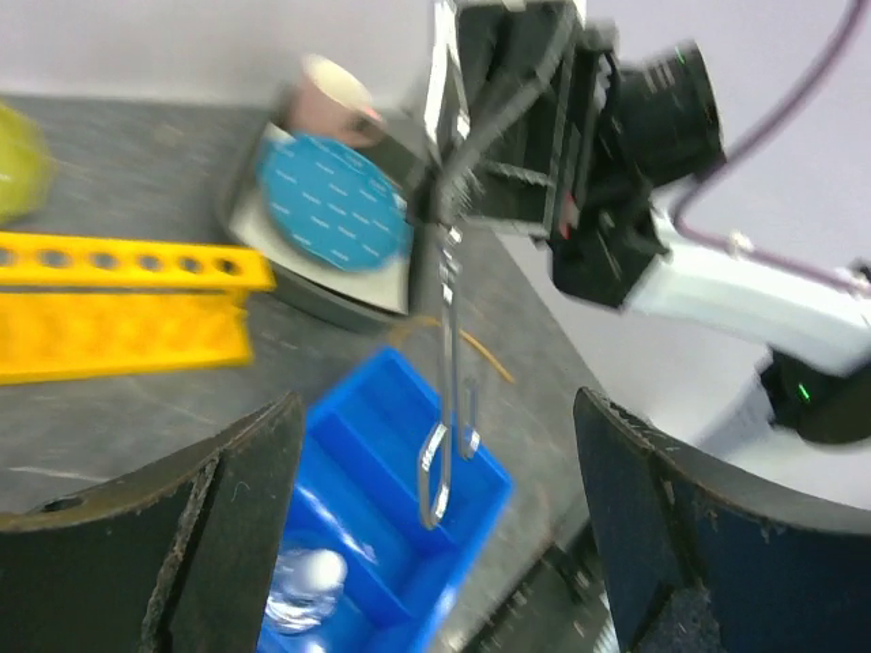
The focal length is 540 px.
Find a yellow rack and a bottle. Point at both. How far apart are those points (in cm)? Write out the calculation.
Yellow rack: pixel (91, 306), depth ~ 46.0 cm
Bottle: pixel (309, 574), depth ~ 37.6 cm
Offset across the image ~ 28.7 cm
Depth offset = 46.0 - 37.6 = 8.4 cm
Straight-line distance = sqrt(offset across the image**2 + depth offset**2) = sqrt(28.7**2 + 8.4**2) = 29.9 cm
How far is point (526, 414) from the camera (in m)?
0.757
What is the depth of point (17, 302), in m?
0.427
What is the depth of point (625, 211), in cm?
33.2
